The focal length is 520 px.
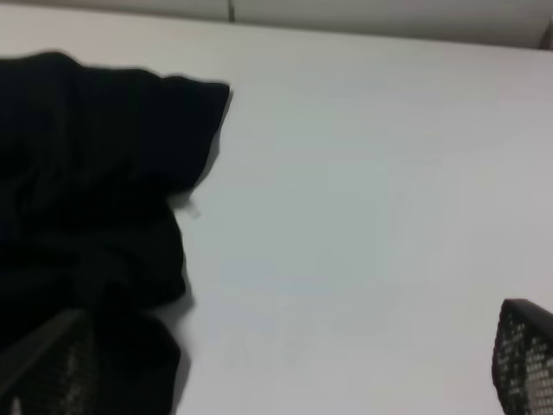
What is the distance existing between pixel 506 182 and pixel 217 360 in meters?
0.321

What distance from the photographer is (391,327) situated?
0.395 m

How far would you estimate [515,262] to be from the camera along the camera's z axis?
1.448 feet

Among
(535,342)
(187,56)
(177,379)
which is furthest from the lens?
(187,56)

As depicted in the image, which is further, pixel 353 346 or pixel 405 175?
pixel 405 175

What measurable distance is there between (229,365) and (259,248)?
0.350 ft

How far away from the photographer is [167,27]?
0.674m

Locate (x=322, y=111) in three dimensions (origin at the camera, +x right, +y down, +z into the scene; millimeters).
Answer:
(48, -106, 572)

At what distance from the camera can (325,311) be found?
40.2 centimetres

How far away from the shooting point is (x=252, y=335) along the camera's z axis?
1.269 ft

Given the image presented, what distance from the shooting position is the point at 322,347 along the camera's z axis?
15.01 inches

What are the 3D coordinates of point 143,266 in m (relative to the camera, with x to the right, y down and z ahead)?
(-0.101, 0.043, 0.392)

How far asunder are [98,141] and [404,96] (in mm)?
334

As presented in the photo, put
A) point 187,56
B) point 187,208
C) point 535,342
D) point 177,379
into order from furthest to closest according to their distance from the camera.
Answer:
1. point 187,56
2. point 187,208
3. point 177,379
4. point 535,342

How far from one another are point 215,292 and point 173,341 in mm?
59

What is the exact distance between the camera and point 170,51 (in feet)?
2.098

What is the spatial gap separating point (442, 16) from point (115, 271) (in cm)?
54.4

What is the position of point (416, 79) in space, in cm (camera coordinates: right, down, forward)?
(16.0, -15.0, 61.6)

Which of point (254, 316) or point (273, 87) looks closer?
point (254, 316)

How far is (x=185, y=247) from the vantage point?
44.1 cm

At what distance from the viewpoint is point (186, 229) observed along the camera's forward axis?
45.5 centimetres

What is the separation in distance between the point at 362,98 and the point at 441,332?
0.291m
